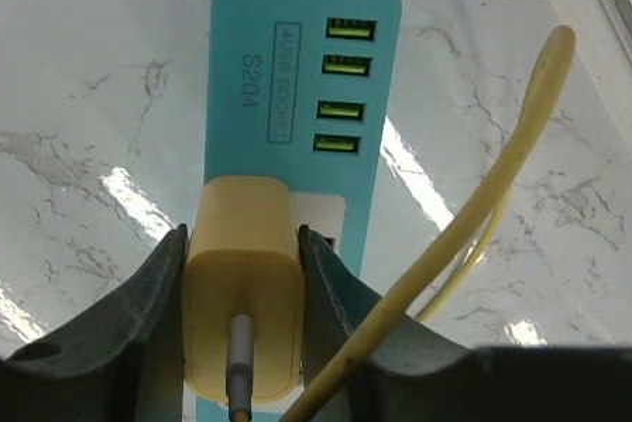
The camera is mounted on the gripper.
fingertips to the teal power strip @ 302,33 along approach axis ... 3.8 cm
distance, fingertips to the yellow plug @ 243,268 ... 2.9 cm
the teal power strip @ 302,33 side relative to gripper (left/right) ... right
